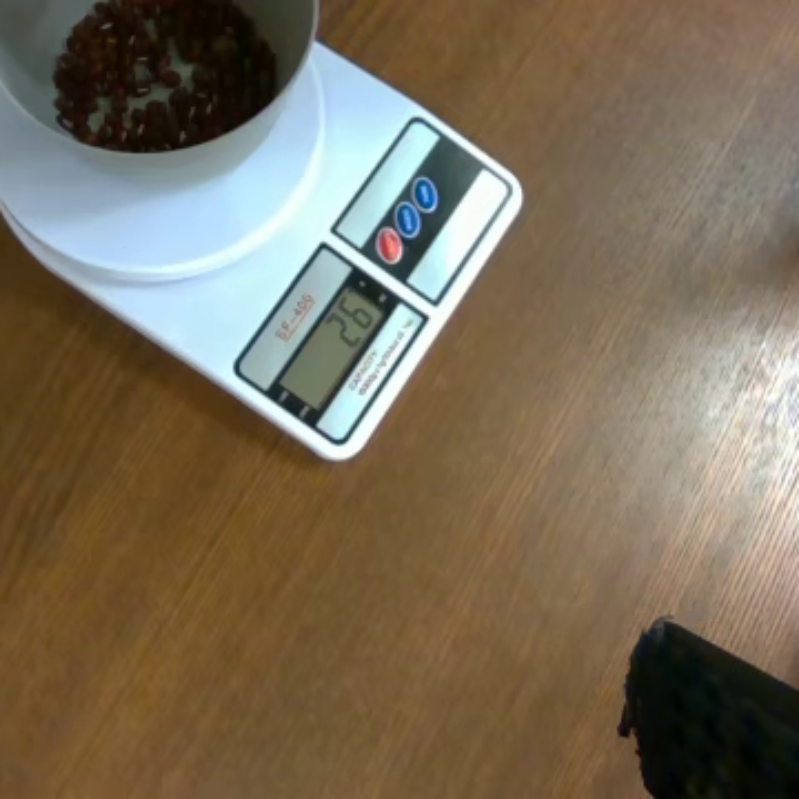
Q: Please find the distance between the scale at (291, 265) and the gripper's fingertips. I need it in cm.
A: 22.6
